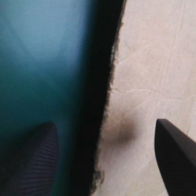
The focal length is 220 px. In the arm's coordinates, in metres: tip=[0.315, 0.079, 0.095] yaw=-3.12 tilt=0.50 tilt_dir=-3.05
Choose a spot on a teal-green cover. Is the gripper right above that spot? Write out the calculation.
Teal-green cover: at (18, 65)
Going straight down, the gripper lands at: (94, 125)
Offset right in the picture ≈ -0.038 m
Offset up in the picture ≈ 0.043 m
Picture right, in the arm's axes = (cos(yaw), sin(yaw)) = (cos(-3.12), sin(-3.12)) = (-1.000, -0.022)
Picture up, in the arm's axes = (-sin(yaw), cos(yaw)) = (0.022, -1.000)
Move = offset right × picture right + offset up × picture up = -0.038 × (-1.000, -0.022) + 0.043 × (0.022, -1.000) = (0.039, -0.042) m
New position = tip + move = (0.315, 0.079) + (0.039, -0.042) = (0.354, 0.037) m
Length of the move = √(0.039² + (-0.042)²) = 0.057 m
Lined up (within 0.02 m)? 0.057 ≥ 0.02, so no
